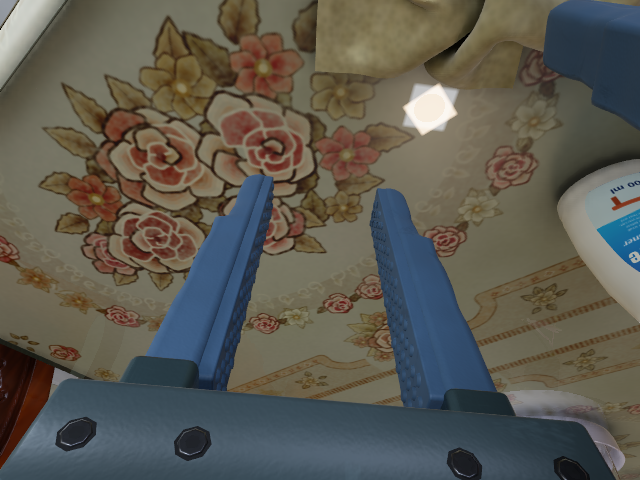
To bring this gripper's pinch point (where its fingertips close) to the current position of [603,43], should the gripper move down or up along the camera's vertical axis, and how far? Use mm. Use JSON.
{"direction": "up", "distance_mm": 27}

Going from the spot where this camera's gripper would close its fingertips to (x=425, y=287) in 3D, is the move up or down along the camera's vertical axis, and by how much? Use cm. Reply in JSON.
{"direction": "down", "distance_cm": 2.9}

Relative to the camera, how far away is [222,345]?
0.08m

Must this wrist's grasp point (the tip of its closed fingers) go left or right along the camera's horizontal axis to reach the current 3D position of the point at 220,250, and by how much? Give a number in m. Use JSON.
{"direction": "left", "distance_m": 0.028}

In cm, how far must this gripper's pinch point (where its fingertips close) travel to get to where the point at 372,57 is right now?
17.2

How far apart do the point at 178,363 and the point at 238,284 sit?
1.17 inches

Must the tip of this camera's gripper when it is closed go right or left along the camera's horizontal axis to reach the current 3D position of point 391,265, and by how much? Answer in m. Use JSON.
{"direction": "right", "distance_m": 0.020}

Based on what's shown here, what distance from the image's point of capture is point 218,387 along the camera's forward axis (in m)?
0.08

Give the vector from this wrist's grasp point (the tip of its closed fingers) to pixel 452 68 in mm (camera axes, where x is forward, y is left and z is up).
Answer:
(109, -88, 100)

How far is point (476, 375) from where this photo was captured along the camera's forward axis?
0.08m

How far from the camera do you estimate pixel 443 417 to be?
0.203 ft

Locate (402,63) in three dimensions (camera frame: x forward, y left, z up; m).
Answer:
(0.285, -0.058, 0.123)

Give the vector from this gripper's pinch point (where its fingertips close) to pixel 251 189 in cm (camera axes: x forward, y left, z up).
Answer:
(-2.0, 2.6, 0.2)

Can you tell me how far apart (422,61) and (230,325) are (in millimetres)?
256

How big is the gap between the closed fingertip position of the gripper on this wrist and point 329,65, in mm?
174

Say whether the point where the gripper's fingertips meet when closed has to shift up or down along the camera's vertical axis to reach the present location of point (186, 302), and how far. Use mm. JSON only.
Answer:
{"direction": "down", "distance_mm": 30}

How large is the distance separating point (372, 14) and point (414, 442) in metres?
0.29

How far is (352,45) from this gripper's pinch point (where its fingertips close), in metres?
0.18

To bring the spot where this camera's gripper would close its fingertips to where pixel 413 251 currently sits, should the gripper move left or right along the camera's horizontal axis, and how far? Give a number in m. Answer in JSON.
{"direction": "right", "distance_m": 0.027}

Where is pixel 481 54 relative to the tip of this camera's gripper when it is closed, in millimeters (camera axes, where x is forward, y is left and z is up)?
(90, -100, 101)
